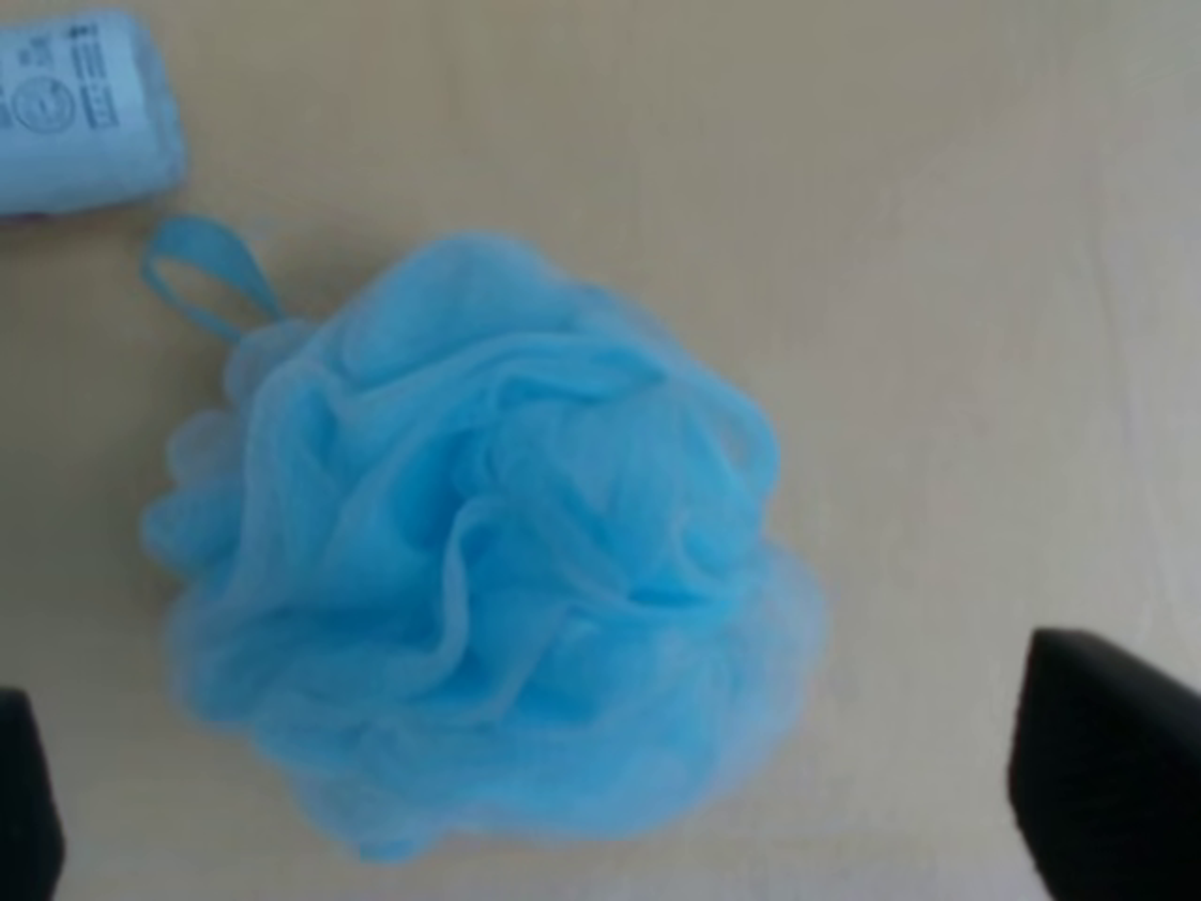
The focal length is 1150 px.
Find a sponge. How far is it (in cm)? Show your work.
Position in the image: (488, 582)
Edge pixels: (399, 262), (548, 833)
Apparent span = √((548 − 399)² + (833 − 262)²) = 590 px
True span ≈ 12.3 cm
Distance from the camera = focal length × true span ÷ apparent span = 1150 × 12.3 ÷ 590 = 24.0 cm
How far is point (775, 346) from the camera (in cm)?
35.0
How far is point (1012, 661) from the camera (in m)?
0.335
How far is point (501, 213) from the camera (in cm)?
35.3
